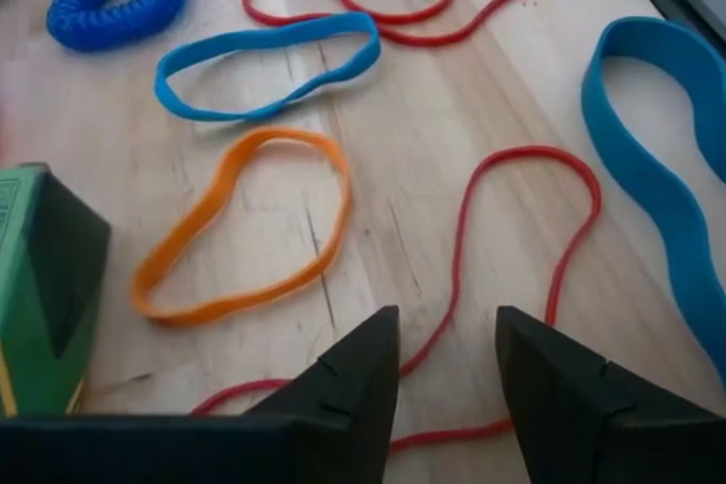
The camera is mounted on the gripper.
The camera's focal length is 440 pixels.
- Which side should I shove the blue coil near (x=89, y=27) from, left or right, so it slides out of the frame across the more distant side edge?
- left
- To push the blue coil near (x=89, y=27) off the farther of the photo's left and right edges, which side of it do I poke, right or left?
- left
